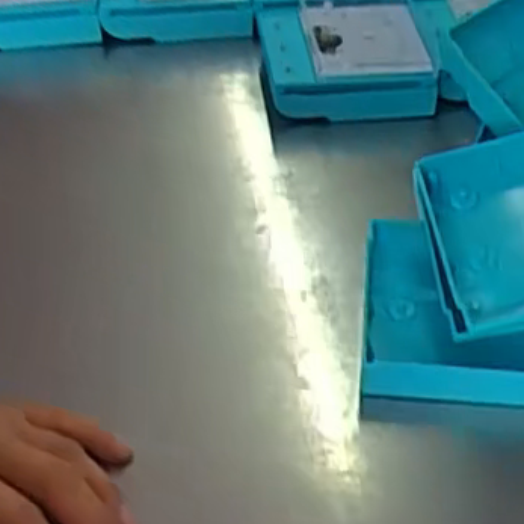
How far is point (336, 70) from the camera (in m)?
0.655
